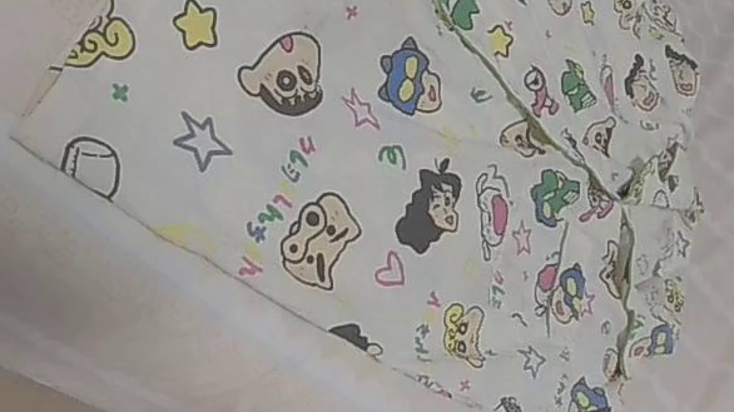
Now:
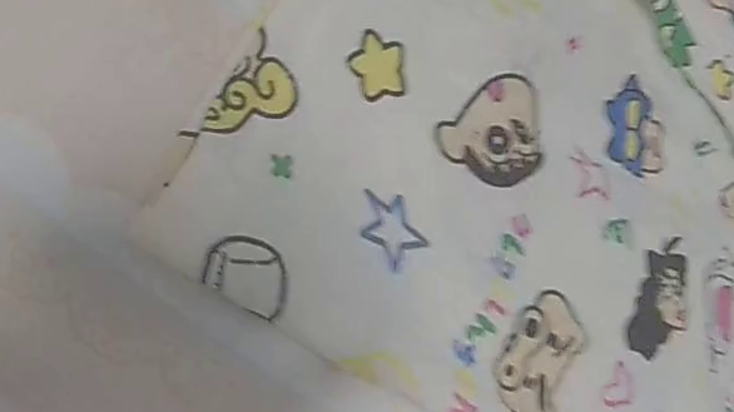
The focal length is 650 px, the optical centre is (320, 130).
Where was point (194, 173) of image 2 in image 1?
[58, 95]
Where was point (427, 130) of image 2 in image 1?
[232, 72]
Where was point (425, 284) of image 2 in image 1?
[226, 181]
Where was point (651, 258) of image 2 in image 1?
[425, 175]
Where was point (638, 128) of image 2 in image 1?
[416, 78]
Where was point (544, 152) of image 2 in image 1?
[322, 91]
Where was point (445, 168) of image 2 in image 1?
[244, 99]
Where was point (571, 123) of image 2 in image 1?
[350, 71]
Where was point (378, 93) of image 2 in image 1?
[196, 44]
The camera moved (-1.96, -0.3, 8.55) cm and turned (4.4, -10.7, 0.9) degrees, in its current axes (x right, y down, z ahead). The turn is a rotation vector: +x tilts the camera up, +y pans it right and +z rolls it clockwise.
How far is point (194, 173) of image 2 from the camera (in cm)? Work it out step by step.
Match in image 1: (58, 95)
Lens distortion: too large to triangulate
Depth ≈ 17.1 cm
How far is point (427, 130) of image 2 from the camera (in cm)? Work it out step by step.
Match in image 1: (232, 72)
Lens distortion: small
Corrected for the turn = (232, 72) rotated by (-4.4, 10.7, -0.9) degrees = (354, 123)
Shift in x = 354 - 427 = -73 px
Pixels from centre = 354 - 320 = 34 px
Depth = (focal length * move right - pixels from centre * move ahead) / shift = (650 * (-1.96) - 34 * 8.55) / (-73) = (-1274 - 290.7) / (-73) = -1564.7 / (-73) = 21.4 cm
